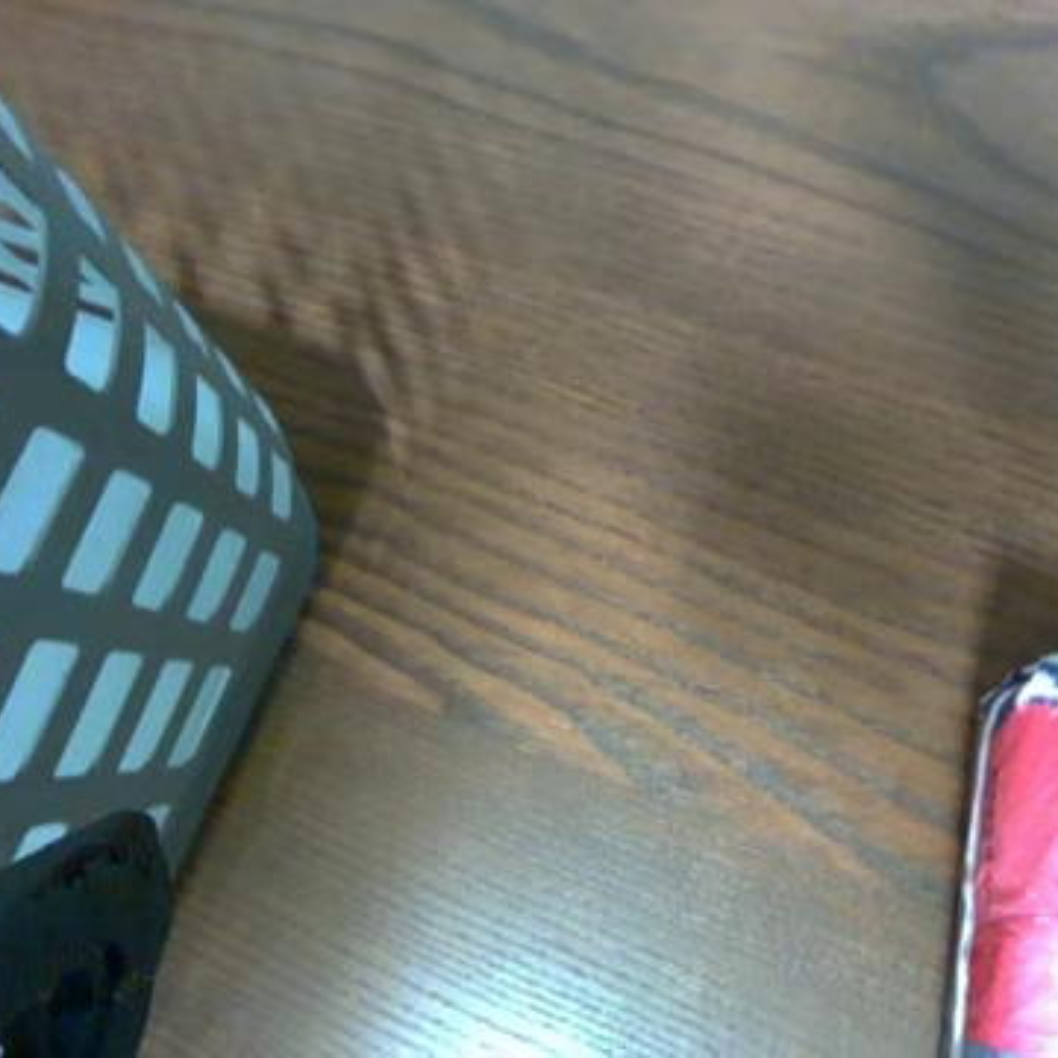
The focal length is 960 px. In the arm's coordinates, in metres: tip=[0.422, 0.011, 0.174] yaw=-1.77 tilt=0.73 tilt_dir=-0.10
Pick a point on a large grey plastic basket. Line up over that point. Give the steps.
Large grey plastic basket: pixel (1, 515)
Going straight down, the gripper lands at: (679, 822)
Gap right in the image ≈ -0.103 m
Gap up in the image ≈ 0.047 m
Image right, in the arm's axes = (cos(yaw), sin(yaw)) = (cos(-1.77), sin(-1.77)) = (-0.198, -0.980)
Image up, in the arm's axes = (-sin(yaw), cos(yaw)) = (0.980, -0.198)
Move = gap right × image right + gap up × image up = -0.103 × (-0.198, -0.980) + 0.047 × (0.980, -0.198) = (0.066, 0.092) m
New position = tip + move = (0.422, 0.011) + (0.066, 0.092) = (0.488, 0.103) m
Length of the move = √(0.066² + 0.092²) = 0.113 m
Lined up to begin with (within 0.02 m)? 0.113 ≥ 0.02, so no
